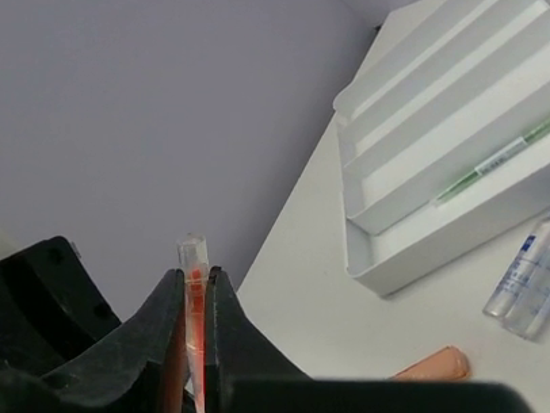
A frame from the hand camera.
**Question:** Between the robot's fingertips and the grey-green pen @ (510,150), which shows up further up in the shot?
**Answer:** The grey-green pen @ (510,150) is further up in the shot.

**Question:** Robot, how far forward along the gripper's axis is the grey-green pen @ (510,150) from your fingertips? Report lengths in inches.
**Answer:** I'd say 11 inches.

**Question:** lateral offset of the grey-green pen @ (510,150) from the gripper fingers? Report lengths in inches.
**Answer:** That's 11 inches right.

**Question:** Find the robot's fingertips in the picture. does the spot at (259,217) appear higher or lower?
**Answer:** In the picture, the spot at (259,217) appears higher than the robot's fingertips.

